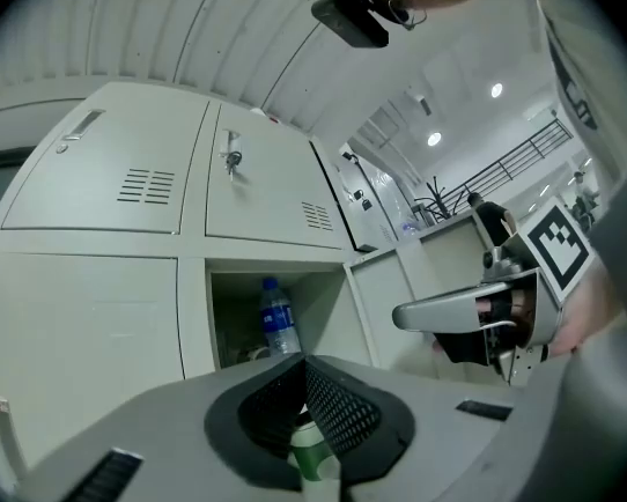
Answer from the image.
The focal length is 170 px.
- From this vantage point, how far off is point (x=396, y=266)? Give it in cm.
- ~29.4 cm
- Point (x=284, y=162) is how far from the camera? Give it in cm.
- ~37.4 cm
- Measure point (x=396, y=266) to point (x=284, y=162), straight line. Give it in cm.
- ~32.2 cm
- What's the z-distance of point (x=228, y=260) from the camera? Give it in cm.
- ~20.0 cm
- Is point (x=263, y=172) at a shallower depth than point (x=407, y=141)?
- yes
